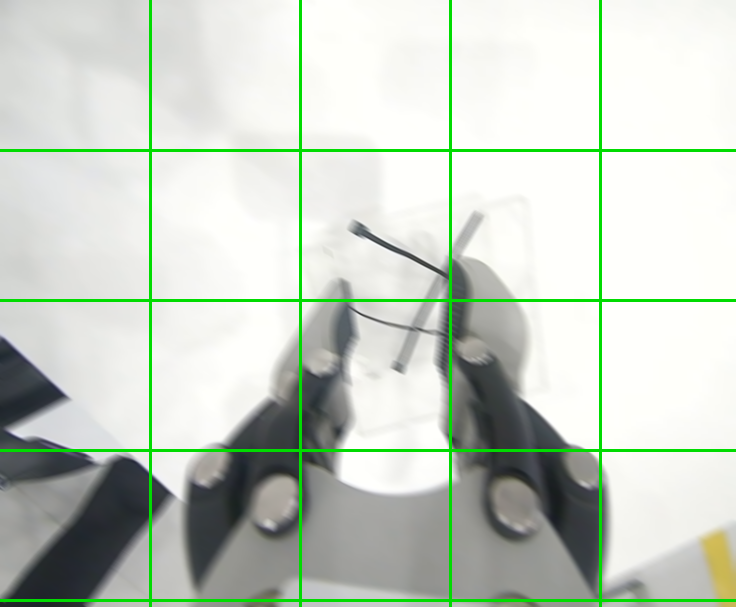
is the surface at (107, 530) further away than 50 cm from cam yes
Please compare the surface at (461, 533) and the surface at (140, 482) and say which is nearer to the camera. The surface at (461, 533) sits closer.
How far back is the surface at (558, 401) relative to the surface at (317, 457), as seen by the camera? It's 12.4 cm farther away.
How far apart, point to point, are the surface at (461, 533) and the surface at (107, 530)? They're about 104.2 cm apart.
